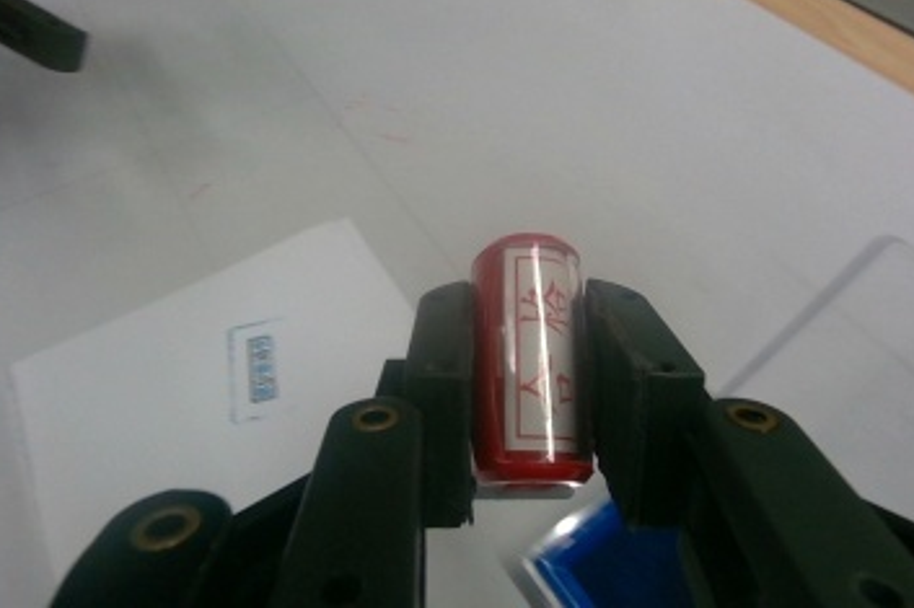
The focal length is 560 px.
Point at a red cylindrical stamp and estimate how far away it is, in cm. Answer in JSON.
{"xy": [534, 446], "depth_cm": 8.8}
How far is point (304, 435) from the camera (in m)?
0.206
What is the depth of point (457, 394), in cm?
7.7
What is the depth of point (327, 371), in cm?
22.2
